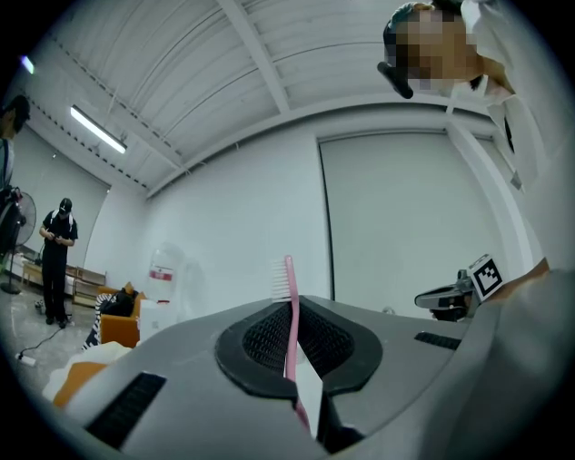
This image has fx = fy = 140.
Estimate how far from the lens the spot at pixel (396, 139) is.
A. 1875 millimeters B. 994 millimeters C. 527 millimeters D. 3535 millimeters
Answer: B. 994 millimeters
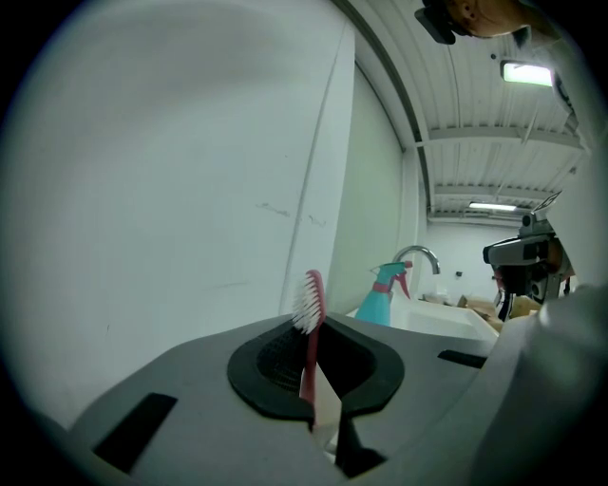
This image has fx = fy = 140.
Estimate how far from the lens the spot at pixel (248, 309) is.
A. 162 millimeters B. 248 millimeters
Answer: A. 162 millimeters
